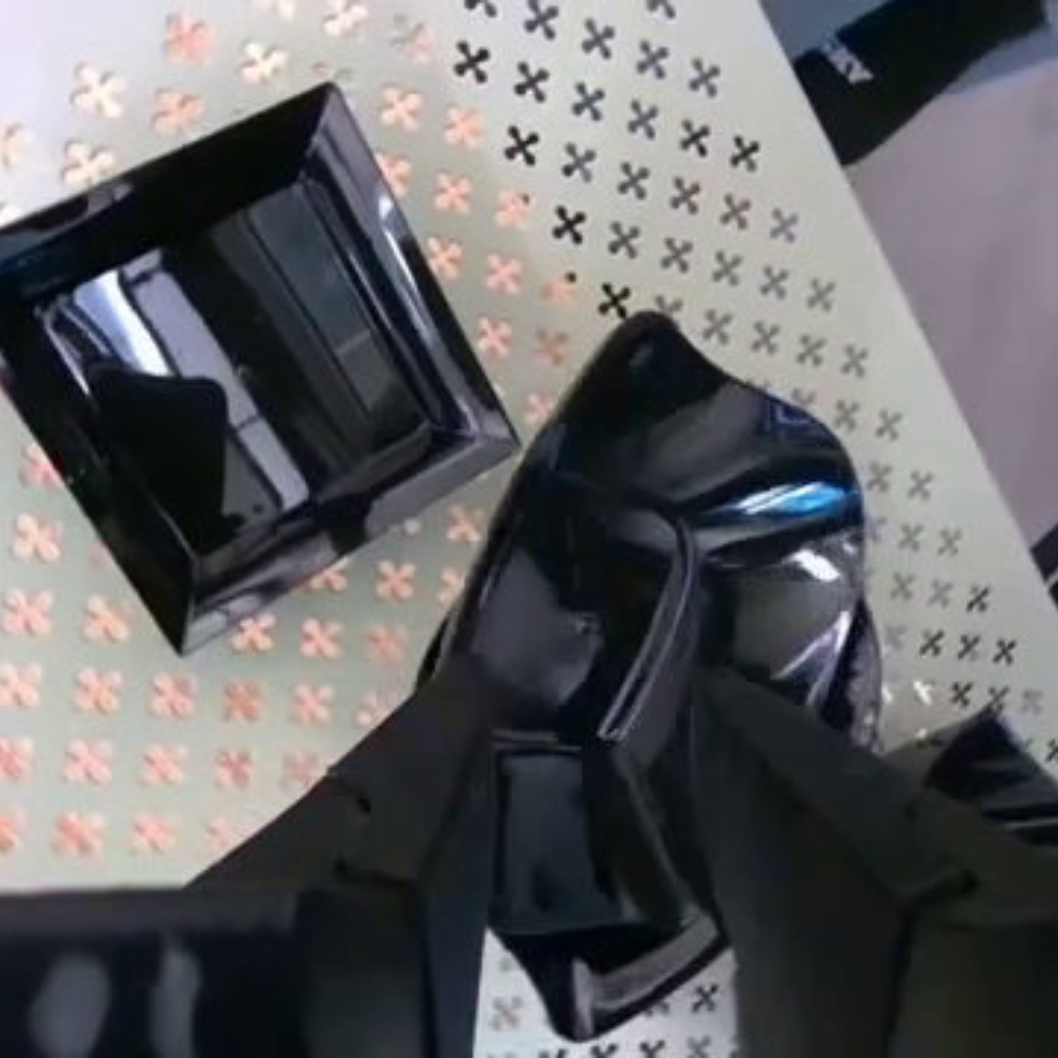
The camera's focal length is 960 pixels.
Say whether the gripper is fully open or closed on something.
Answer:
Closed on something
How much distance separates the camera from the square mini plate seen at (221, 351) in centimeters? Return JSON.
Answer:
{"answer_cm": 14.1}
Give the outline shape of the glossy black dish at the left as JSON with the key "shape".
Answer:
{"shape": "square"}
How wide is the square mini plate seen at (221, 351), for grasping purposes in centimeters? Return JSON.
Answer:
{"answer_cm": 6.1}
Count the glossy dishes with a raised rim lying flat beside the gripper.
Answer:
One
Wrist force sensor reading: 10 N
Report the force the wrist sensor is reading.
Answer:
10 N
